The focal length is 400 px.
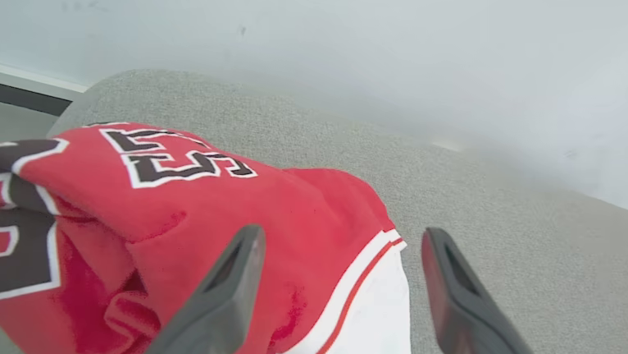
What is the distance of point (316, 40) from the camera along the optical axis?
555mm

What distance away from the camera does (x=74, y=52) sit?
56.3 centimetres

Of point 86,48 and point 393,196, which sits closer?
point 393,196

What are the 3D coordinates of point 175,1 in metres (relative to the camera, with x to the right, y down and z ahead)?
(-0.165, -0.210, 0.513)

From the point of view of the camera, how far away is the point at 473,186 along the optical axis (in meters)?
0.39

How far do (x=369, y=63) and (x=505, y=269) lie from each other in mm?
363

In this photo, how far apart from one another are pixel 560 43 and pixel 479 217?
0.35 meters

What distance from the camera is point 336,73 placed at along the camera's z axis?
1.947ft

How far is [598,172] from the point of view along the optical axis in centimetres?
76.8

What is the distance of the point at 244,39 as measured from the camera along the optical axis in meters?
0.55

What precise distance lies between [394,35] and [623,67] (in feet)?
1.18

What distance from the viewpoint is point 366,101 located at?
0.63 meters

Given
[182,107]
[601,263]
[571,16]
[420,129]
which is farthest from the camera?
[420,129]

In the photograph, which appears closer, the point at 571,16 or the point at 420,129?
the point at 571,16

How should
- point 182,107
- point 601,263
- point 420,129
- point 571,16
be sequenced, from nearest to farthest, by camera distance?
point 182,107, point 601,263, point 571,16, point 420,129

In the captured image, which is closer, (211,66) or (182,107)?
(182,107)

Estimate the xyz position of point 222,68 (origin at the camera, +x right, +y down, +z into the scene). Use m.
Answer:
(-0.127, -0.150, 0.584)

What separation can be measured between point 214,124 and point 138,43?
305mm

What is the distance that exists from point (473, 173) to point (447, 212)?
9.2 centimetres

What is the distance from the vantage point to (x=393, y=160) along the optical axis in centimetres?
37.2

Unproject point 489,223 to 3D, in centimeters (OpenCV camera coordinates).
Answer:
(16.1, 4.3, 35.8)

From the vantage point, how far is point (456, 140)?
2.280 feet

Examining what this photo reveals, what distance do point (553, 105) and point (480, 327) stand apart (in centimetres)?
68.4
